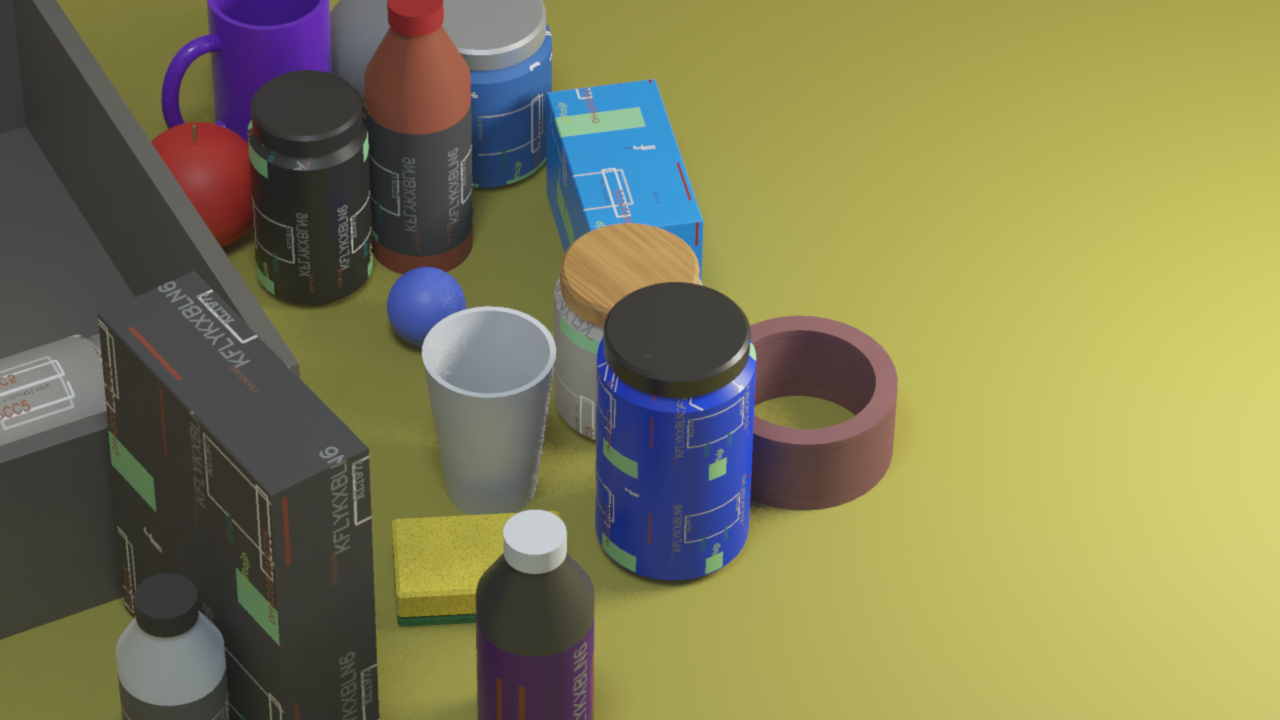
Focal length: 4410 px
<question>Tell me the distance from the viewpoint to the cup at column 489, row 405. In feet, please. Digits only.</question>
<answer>7.3</answer>
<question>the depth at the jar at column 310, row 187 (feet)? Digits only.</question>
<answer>7.7</answer>
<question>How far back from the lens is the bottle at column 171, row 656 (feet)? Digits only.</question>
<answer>6.9</answer>
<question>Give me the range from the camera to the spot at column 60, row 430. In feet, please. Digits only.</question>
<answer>7.1</answer>
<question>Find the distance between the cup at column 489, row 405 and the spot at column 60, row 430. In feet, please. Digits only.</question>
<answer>0.7</answer>
